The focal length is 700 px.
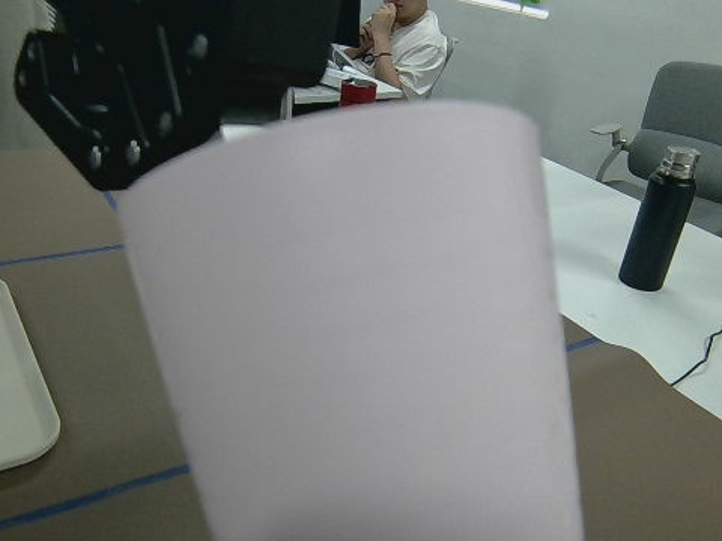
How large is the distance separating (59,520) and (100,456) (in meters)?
0.067

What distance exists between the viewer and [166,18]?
0.569ft

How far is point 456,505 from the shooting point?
14.1 centimetres

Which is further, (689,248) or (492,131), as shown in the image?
(689,248)

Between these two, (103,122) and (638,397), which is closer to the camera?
(103,122)

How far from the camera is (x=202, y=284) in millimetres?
141

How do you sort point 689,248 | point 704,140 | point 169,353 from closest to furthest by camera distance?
point 169,353 < point 689,248 < point 704,140

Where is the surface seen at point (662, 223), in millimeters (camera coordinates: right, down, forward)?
(467, -73, 1088)

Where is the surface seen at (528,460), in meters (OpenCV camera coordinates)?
(0.036, 0.041, 0.148)

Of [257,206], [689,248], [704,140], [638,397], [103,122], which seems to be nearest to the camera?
[257,206]

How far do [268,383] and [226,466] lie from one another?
25 millimetres

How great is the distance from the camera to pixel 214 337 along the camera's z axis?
0.143 meters

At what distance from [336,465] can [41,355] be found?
599 mm

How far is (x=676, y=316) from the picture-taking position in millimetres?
1071

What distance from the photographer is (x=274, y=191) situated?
13.2 centimetres

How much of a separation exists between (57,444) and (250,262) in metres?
0.497

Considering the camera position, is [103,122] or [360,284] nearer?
[360,284]

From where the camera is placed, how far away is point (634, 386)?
70.9 cm

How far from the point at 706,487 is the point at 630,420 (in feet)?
0.298

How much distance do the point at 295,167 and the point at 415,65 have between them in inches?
95.17

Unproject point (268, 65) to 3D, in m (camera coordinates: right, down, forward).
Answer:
(-0.023, -0.050, 0.170)

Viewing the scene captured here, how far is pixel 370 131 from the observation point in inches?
5.20

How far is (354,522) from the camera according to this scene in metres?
0.141
